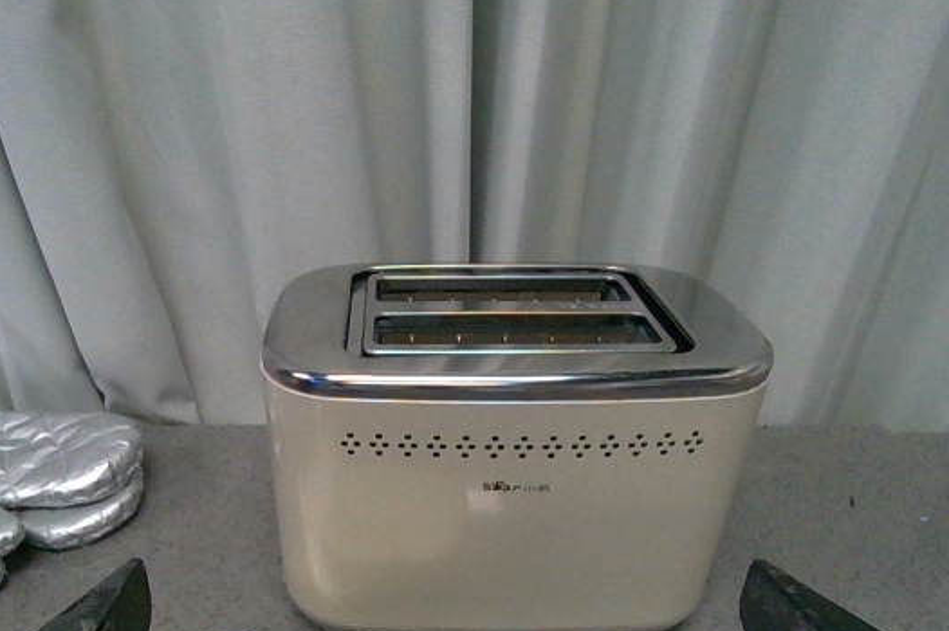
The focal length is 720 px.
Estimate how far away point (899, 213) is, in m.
0.540
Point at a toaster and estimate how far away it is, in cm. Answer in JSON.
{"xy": [509, 444], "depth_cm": 33.5}
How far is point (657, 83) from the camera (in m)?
0.504
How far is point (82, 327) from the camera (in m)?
0.572
